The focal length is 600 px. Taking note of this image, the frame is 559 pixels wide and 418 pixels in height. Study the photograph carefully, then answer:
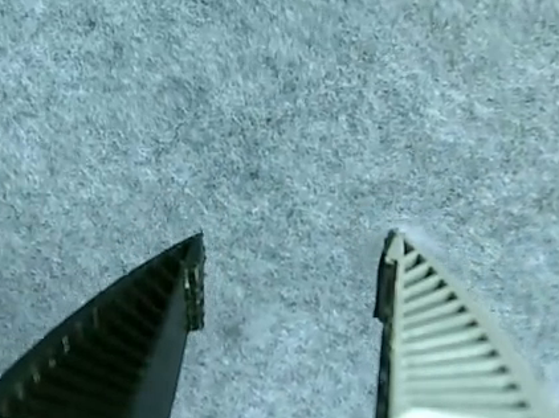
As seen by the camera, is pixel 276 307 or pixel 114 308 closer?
pixel 114 308

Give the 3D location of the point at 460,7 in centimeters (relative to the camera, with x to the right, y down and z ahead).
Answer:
(4.6, -5.1, 15.4)

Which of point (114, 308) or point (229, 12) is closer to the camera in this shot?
point (114, 308)

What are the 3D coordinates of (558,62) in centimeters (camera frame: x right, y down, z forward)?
(7.1, -3.8, 15.8)

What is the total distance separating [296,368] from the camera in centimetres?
18.9

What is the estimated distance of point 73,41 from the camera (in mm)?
157

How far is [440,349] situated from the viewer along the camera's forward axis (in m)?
0.10

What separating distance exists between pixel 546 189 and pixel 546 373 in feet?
0.19

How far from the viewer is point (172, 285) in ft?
0.39

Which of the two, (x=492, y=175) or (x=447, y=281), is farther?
(x=492, y=175)

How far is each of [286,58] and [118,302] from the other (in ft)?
0.27

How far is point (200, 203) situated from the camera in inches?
6.77

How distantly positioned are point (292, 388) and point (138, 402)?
10.9 cm

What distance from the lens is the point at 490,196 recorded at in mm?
170

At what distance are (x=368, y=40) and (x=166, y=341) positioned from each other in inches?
3.72

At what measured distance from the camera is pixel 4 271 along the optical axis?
180 millimetres

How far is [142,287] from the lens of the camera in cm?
11.4

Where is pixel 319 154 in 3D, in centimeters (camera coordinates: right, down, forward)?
(1.1, -1.5, 16.7)

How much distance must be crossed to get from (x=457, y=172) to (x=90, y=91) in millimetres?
104

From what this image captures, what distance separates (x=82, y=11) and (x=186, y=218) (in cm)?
6.4

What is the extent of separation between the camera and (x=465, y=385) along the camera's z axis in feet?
0.29
